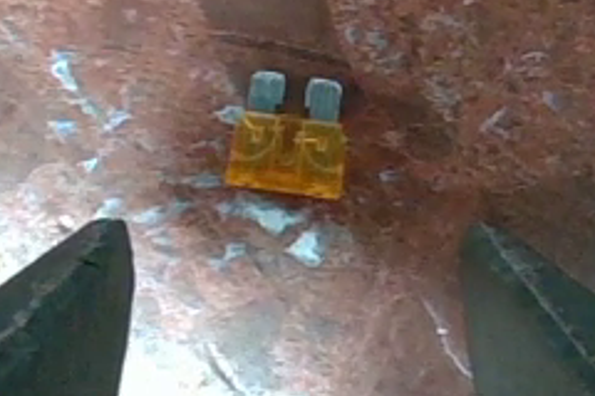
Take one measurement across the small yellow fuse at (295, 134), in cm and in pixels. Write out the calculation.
True size ≈ 1.8 cm
Edge pixels: (235, 126), (346, 142)
Size in the image = √((346 - 235)² + (142 - 126)²) = 112 px
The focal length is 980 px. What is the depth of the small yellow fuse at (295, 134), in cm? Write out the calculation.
Depth = focal length × true size / size in the image = 980 × 1.8 / 112 = 15.8 cm
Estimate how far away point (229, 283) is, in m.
0.166
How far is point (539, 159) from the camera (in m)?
0.157
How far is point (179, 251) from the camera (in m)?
0.165
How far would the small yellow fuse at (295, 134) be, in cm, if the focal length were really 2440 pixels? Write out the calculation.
Depth = focal length × true size / size in the image = 2440 × 1.8 / 112 = 39.2 cm
